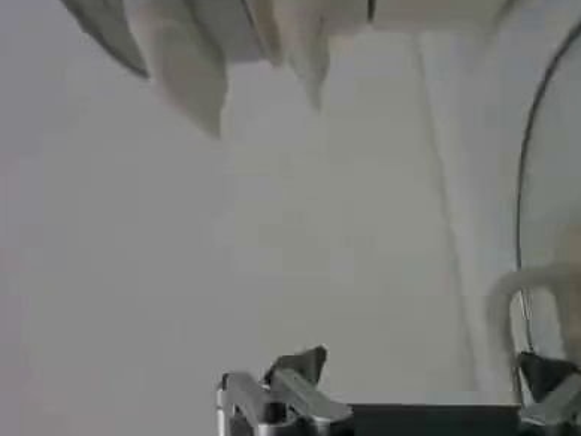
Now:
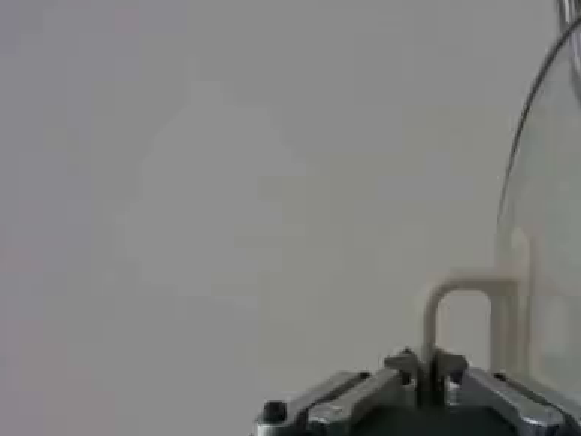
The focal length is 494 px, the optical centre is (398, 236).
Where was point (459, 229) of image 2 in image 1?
[200, 232]
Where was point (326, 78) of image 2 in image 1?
[48, 104]
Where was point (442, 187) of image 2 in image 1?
[178, 194]
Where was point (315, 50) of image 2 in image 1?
[34, 79]
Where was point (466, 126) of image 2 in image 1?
[192, 134]
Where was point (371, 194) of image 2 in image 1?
[107, 210]
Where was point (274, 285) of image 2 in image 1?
[15, 317]
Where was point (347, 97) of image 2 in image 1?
[71, 120]
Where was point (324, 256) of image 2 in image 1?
[67, 278]
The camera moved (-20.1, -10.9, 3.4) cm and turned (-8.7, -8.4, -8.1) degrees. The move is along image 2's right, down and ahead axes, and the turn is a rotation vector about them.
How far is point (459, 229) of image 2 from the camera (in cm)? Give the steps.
Same point in image 1: (200, 232)
Lens distortion: small
Without the rotation = (200, 232) rotated by (8.7, 8.4, 8.1) degrees = (285, 136)
Parallax in x = 285 − 459 = -174 px
Pixels from centre = 285 − 398 = -113 px
Depth = (focal length × move right − pixels from centre × move ahead) ÷ parallax = (494 × (-20.1) − (-113) × 3.4) ÷ (-174) = (-9929.4 − (-384.2)) ÷ (-174) = -9545.2 ÷ (-174) = 54.9 cm
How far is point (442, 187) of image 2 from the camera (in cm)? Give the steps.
Same point in image 1: (178, 194)
Lens distortion: small
Without the rotation = (178, 194) rotated by (8.7, 8.4, 8.1) degrees = (268, 96)
Parallax in x = 268 − 442 = -174 px
Pixels from centre = 268 − 398 = -130 px
Depth = (focal length × move right − pixels from centre × move ahead) ÷ parallax = (494 × (-20.1) − (-130) × 3.4) ÷ (-174) = (-9929.4 − (-442)) ÷ (-174) = -9487.4 ÷ (-174) = 54.5 cm
